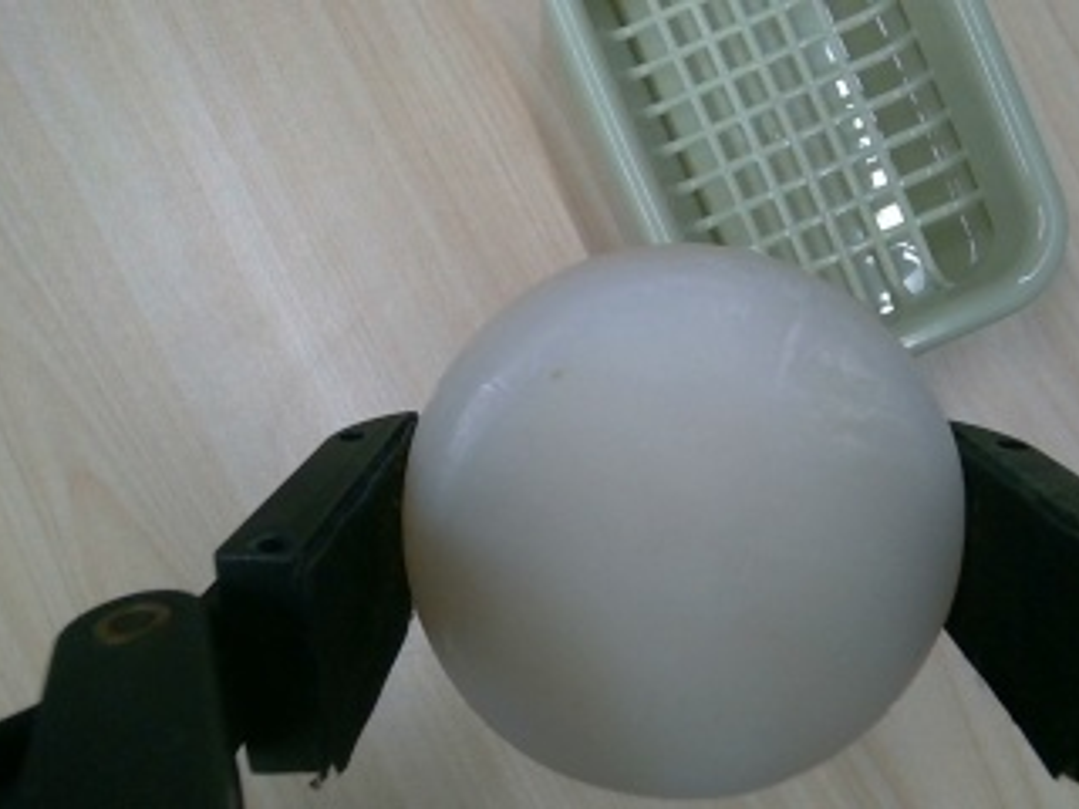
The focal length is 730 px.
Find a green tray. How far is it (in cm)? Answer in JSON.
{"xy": [824, 153], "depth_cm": 17.6}
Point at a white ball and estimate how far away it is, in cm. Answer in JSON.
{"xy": [686, 514], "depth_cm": 7.6}
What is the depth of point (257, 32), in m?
0.188
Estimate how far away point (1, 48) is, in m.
0.191
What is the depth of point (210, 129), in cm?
19.0
